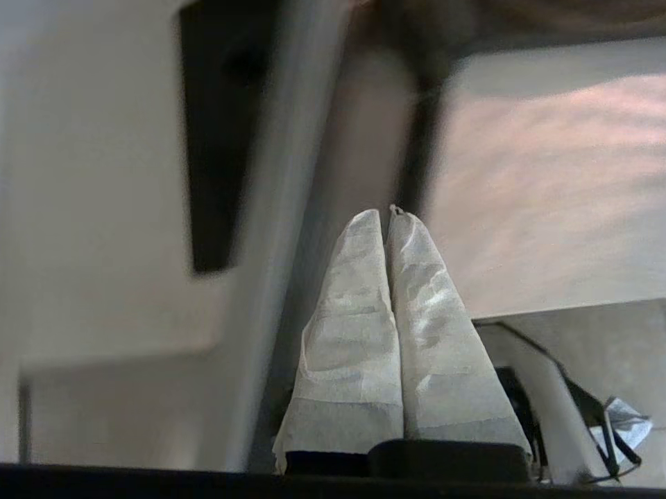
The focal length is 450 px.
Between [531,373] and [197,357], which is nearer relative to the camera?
[197,357]

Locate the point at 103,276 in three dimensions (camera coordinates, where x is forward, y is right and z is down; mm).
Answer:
(696, -357, 42)

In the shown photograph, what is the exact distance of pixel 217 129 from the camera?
59.8 cm

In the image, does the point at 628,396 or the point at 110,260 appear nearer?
the point at 110,260

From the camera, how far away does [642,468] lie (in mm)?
1030

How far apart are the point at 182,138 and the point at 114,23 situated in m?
0.25

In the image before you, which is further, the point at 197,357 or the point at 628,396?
the point at 628,396

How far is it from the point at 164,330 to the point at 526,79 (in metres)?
0.56

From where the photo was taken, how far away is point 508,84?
0.44 metres

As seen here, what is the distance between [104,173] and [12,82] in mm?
317

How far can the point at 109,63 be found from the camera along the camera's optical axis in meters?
0.70

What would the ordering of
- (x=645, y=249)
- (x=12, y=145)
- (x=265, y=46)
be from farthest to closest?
(x=12, y=145) > (x=265, y=46) > (x=645, y=249)

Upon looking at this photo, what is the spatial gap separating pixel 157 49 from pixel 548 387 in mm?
967

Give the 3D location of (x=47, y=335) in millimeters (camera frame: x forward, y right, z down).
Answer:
(755, -484, 147)

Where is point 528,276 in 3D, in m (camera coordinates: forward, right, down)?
(0.433, 0.192, 0.027)

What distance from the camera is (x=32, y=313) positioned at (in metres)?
0.78

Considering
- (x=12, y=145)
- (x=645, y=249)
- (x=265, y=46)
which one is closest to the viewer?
(x=645, y=249)

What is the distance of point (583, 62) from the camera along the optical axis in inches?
16.33

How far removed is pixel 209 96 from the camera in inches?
23.83

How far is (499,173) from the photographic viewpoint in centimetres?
44.6

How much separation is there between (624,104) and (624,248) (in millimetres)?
132

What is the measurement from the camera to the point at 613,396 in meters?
1.06

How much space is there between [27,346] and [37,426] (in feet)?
0.64
